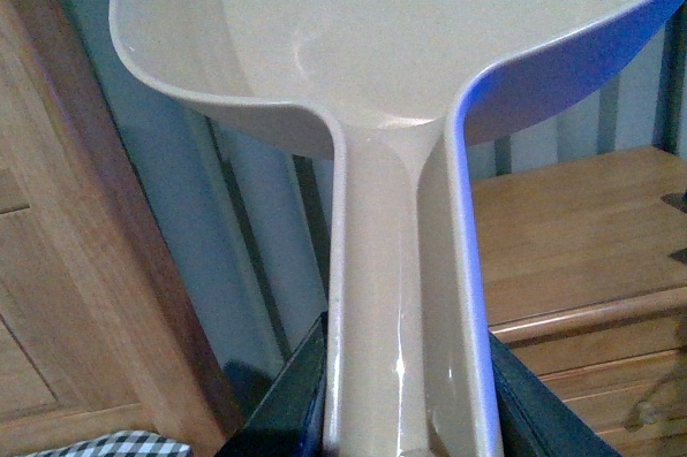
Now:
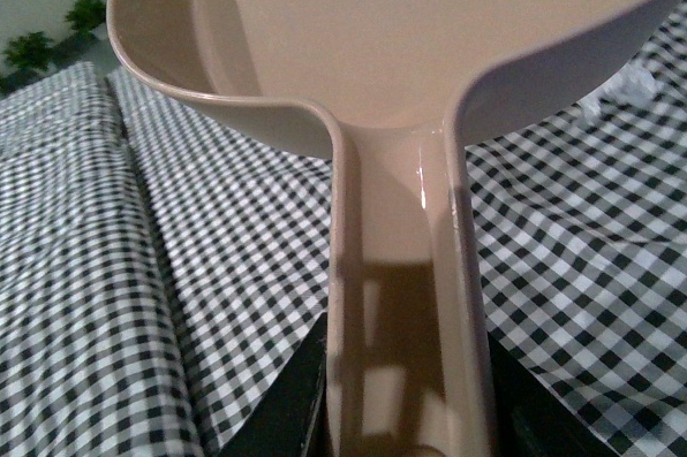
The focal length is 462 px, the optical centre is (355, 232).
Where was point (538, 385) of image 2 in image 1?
on the gripper
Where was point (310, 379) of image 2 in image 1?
on the gripper
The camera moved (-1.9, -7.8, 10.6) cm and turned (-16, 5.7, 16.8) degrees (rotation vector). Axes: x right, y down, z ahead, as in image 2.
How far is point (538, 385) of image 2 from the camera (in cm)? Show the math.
Match in image 1: it moves with the camera, so can't triangulate
Depth ≈ 7.6 cm
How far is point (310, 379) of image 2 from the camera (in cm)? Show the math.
Match in image 1: it moves with the camera, so can't triangulate
Depth ≈ 7.5 cm
